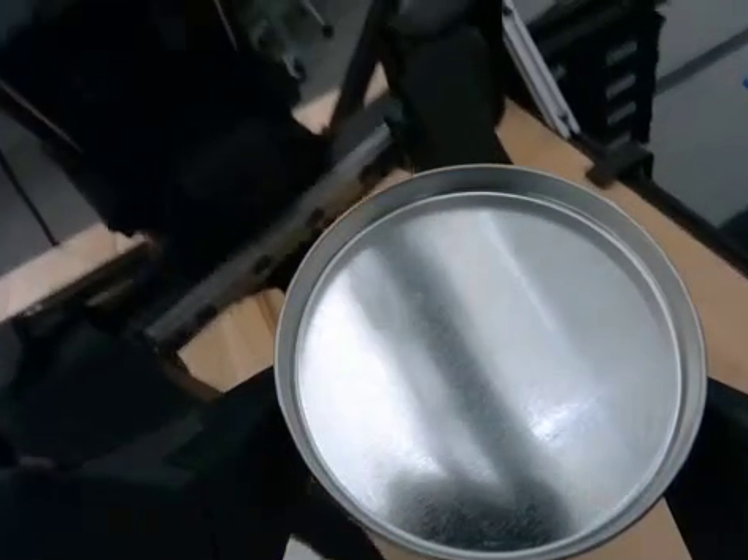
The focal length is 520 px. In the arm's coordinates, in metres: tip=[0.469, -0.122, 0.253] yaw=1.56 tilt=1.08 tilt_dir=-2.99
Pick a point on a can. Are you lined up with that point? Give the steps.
Can: pixel (488, 365)
Spot straight below the gripper: (489, 379)
Error right in the image ≈ 0.004 m
Error up in the image ≈ -0.012 m (measured in the arm's xy plane; from this camera angle, the point appears above the landing spot)
Image right, in the arm's axes = (cos(yaw), sin(yaw)) = (cos(1.56), sin(1.56)) = (0.011, 1.000)
Image up, in the arm's axes = (-sin(yaw), cos(yaw)) = (-1.000, 0.011)
Move = error right × image right + error up × image up = 0.004 × (0.011, 1.000) + (-0.012) × (-1.000, 0.011) = (0.012, 0.004) m
New position = tip + move = (0.469, -0.122) + (0.012, 0.004) = (0.481, -0.118) m
Distance to move = √(0.012² + 0.004²) = 0.013 m
Lined up (within 0.02 m)? 0.013 < 0.02, so yes
